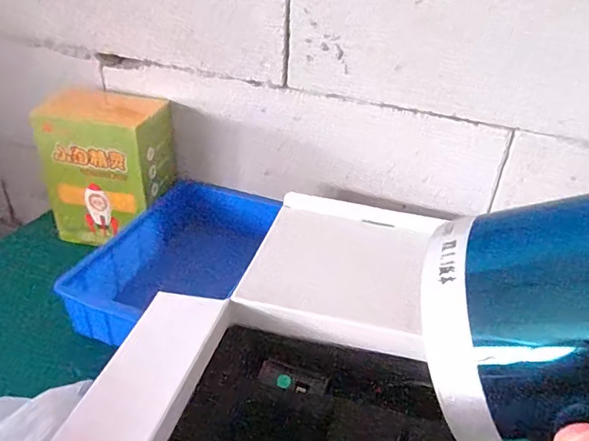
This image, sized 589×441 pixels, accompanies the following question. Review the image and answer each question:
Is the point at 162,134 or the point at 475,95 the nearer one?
the point at 475,95

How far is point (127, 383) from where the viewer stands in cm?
44.2

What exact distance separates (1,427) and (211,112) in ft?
1.524

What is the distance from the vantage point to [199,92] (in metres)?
0.713

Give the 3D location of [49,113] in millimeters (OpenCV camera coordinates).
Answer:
(-333, -146, 680)

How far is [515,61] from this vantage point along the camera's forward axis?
21.38 inches

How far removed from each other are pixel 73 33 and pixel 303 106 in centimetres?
37.1

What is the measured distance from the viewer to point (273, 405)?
0.456 metres

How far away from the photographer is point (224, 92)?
0.700m

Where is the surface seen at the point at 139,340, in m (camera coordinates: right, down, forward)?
(-0.148, 0.116, 0.476)

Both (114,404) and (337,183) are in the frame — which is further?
(337,183)

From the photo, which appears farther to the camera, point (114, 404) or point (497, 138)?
point (497, 138)

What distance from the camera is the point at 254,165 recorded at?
2.431 feet

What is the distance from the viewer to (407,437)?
1.371ft

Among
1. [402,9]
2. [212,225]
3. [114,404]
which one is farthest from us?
[212,225]

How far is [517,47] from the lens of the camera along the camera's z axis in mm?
536

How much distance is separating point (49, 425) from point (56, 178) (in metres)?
0.390

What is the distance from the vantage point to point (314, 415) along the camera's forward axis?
1.472ft

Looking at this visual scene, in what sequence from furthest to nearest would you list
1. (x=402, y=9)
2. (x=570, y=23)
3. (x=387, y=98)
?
(x=387, y=98) → (x=402, y=9) → (x=570, y=23)

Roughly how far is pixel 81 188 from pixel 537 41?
0.616 meters

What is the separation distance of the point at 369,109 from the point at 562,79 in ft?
0.736

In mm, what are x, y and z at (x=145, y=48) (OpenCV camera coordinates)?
(-213, -246, 709)

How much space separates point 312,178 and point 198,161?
184mm
